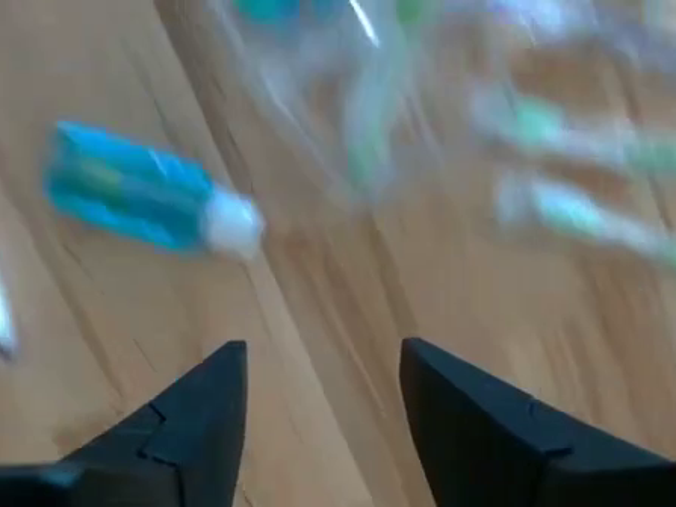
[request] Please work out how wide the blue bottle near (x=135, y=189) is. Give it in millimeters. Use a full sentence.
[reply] For the blue bottle near (x=135, y=189), the width is 37 mm.
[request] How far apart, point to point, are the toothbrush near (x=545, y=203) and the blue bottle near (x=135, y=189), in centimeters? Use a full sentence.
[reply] The distance from the toothbrush near (x=545, y=203) to the blue bottle near (x=135, y=189) is 17.1 cm.
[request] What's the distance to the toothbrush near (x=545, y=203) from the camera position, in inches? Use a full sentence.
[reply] The estimated depth of the toothbrush near (x=545, y=203) from the camera is 8.2 in.
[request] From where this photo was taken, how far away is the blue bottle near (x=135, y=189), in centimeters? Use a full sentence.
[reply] Measured from the camera, the blue bottle near (x=135, y=189) is 19.8 cm away.
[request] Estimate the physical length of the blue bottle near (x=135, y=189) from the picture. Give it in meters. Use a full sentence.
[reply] The overall length of the blue bottle near (x=135, y=189) works out to 0.092 m.
